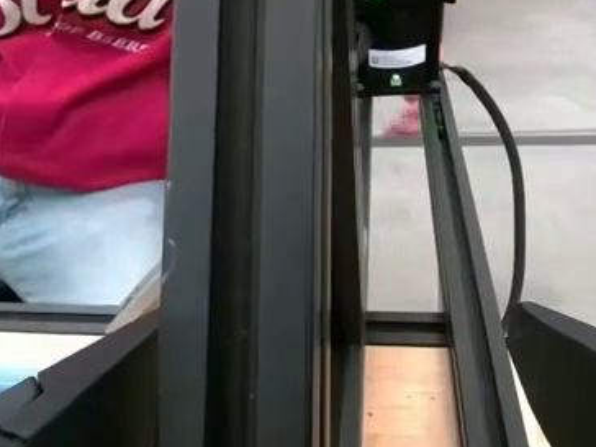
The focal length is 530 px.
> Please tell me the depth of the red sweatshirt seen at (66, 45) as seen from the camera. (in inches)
26.1 inches.
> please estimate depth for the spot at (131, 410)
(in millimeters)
It's 83 millimeters away.
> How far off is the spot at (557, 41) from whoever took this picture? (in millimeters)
About 2595 millimeters.
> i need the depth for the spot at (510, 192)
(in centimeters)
Roughly 166.6 centimeters from the viewpoint.
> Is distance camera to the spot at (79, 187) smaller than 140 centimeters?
Yes
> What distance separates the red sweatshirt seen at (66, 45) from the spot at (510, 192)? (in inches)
Straight line: 54.8 inches.
